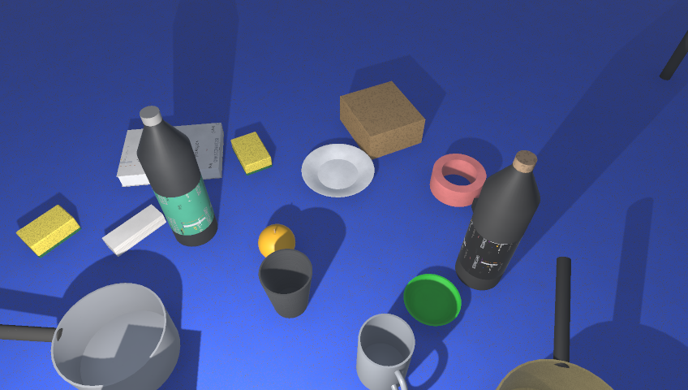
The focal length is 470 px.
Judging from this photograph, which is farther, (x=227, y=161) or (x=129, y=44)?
(x=129, y=44)

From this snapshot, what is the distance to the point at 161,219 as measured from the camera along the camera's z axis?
970 millimetres

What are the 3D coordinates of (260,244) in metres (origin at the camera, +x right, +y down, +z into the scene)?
(-0.159, 0.094, 0.893)

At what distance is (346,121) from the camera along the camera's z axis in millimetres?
1150

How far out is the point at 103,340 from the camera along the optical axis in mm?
817

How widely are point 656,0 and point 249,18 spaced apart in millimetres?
1357

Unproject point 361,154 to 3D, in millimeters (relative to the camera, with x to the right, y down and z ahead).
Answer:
(40, -93, 1090)

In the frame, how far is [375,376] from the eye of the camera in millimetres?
717

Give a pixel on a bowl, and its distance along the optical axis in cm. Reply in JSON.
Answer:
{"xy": [432, 300], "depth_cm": 86.9}

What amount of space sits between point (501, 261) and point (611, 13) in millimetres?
1169

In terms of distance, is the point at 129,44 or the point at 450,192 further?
the point at 129,44

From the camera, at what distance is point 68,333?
76.0 centimetres

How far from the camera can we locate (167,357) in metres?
0.76

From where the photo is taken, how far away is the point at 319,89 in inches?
49.95

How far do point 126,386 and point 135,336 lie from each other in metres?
0.13

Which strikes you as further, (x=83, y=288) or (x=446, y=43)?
(x=446, y=43)

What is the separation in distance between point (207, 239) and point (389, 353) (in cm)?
42.2

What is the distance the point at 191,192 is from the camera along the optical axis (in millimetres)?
838

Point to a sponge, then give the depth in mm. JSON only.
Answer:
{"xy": [49, 231], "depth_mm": 921}

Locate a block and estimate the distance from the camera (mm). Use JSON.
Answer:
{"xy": [134, 230], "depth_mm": 938}
